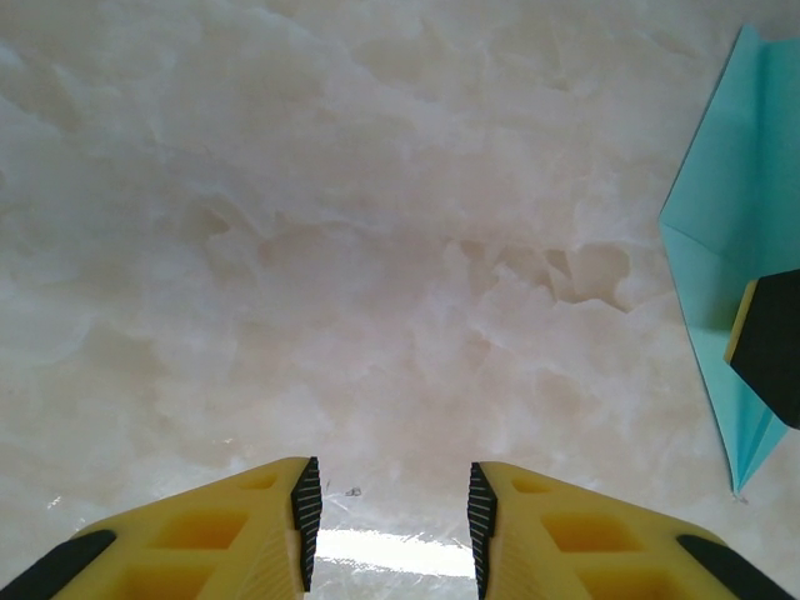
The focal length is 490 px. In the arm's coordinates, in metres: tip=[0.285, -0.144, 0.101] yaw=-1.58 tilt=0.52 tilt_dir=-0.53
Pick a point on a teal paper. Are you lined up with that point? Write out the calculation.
Teal paper: pixel (731, 209)
Where the gripper would land: (328, 394)
Gap right in the picture ~ 0.178 m
Gap up in the picture ~ 0.077 m
Picture right, in the arm's axes = (cos(yaw), sin(yaw)) = (cos(-1.58), sin(-1.58)) = (-0.009, -1.000)
Picture up, in the arm's axes = (-sin(yaw), cos(yaw)) = (1.000, -0.009)
Move = gap right * picture right + gap up * picture up = 0.178 * (-0.009, -1.000) + 0.077 * (1.000, -0.009) = (0.075, -0.179) m
New position = tip + move = (0.285, -0.144) + (0.075, -0.179) = (0.360, -0.323) m
Length of the move = sqrt(0.075**2 + (-0.179)**2) = 0.194 m
Lined up (within 0.02 m)? 0.194 >= 0.02, so no
